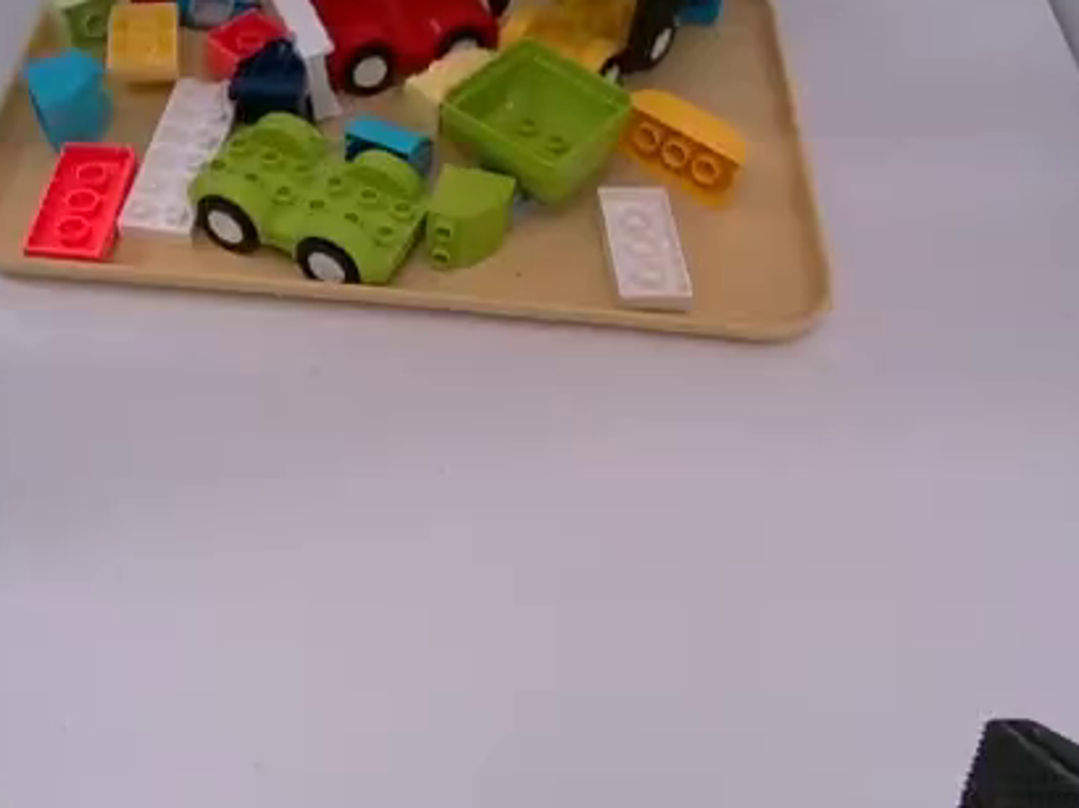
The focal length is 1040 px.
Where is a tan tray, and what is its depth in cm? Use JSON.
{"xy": [753, 248], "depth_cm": 47.2}
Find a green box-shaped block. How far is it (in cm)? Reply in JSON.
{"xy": [538, 117], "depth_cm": 47.7}
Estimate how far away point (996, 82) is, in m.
0.569
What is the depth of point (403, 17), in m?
0.507
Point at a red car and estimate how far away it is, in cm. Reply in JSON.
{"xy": [409, 25], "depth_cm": 50.5}
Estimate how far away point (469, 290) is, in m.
0.442
